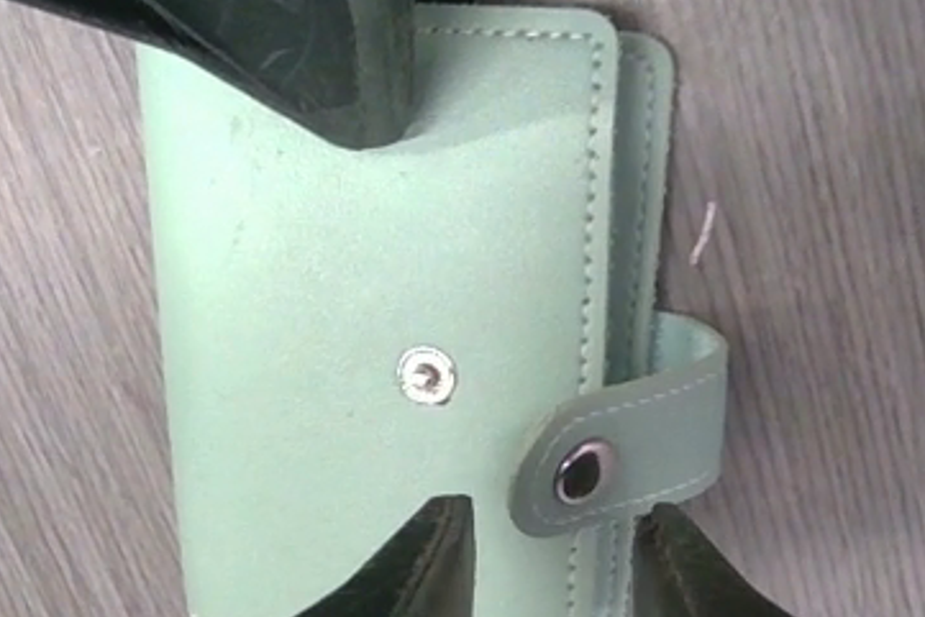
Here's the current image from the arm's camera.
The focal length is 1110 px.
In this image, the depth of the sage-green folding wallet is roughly 16.3 cm.
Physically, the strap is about 3.8 cm in length.
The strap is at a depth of 15.3 cm.
